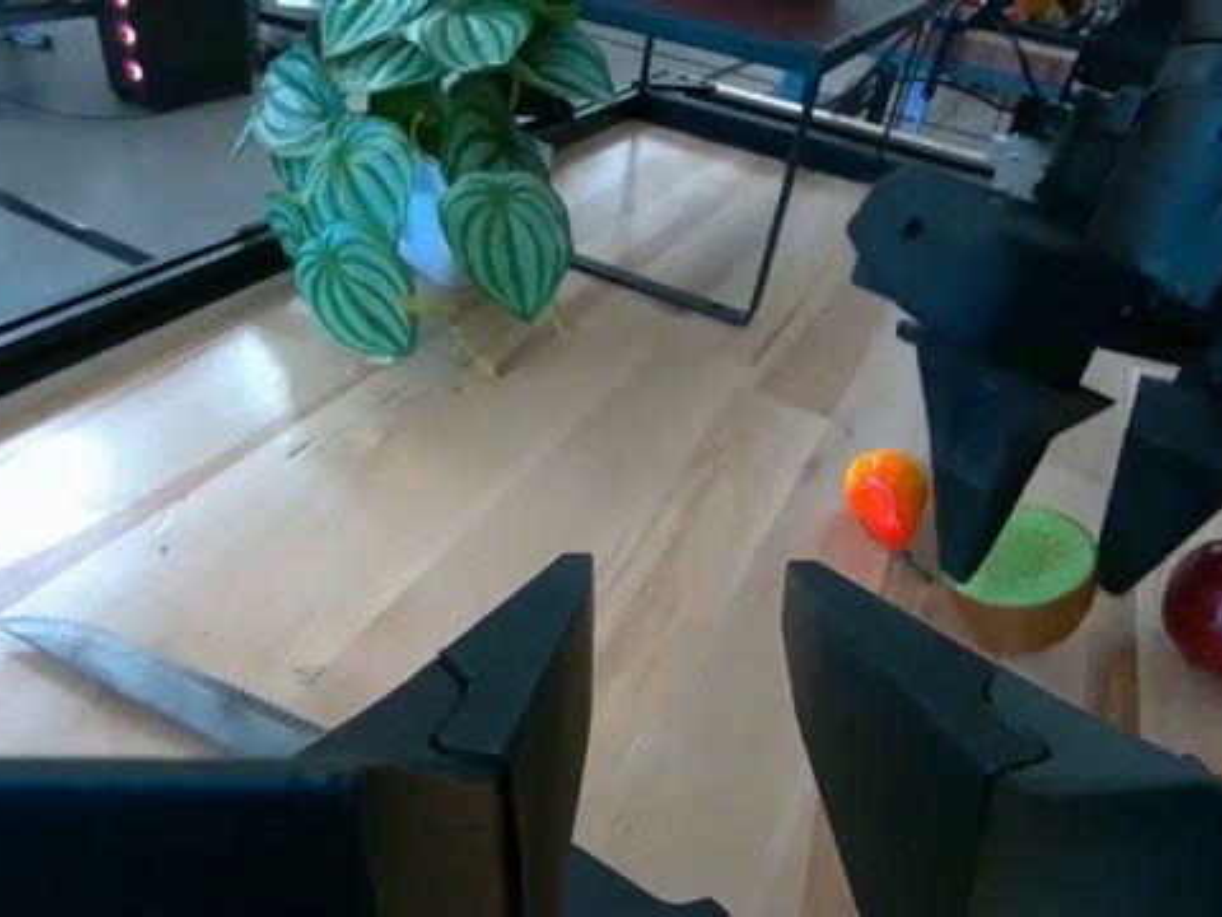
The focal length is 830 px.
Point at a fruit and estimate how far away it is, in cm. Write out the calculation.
Position in the image: (884, 482)
Endpoints: (867, 528), (904, 455)
Apparent size = √((904 - 867)² + (528 - 455)²) = 82 px
True size ≈ 3.1 cm
Depth = focal length × true size / apparent size = 830 × 3.1 / 82 = 31.4 cm
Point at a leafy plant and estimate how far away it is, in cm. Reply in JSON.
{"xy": [444, 59], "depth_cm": 34.3}
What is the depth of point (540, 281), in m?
0.338
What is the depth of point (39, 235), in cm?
219.6
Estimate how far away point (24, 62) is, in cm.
321.1
